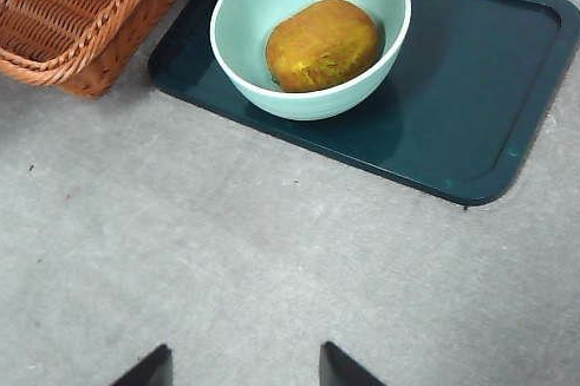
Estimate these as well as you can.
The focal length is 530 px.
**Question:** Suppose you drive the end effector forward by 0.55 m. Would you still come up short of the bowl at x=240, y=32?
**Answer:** no

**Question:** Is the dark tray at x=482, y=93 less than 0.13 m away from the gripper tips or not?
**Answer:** no

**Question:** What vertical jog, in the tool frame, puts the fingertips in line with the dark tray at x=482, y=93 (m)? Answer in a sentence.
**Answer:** The gripper's vertical error to the dark tray at x=482, y=93, expressed in its own frame, is 0.032 m up.

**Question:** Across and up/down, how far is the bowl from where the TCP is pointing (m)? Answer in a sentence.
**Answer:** The in-plane displacement between the gripper axis and the bowl amounts to 0.002 m to the left and 0.068 m up.

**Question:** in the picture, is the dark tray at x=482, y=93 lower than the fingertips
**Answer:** No.

